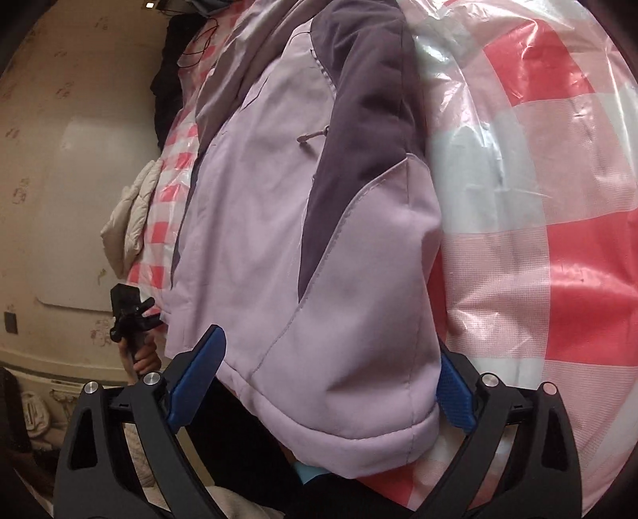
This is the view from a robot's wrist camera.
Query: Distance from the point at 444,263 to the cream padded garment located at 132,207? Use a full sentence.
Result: Taking depth into account, the cream padded garment located at 132,207 and the point at 444,263 are 744 mm apart.
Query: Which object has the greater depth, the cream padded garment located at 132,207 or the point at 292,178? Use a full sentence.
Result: Comparing how far the cream padded garment located at 132,207 and the point at 292,178 are from the camera, the farther is the cream padded garment located at 132,207.
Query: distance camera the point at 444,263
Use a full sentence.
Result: Seen from the camera, the point at 444,263 lies at a depth of 114 mm.
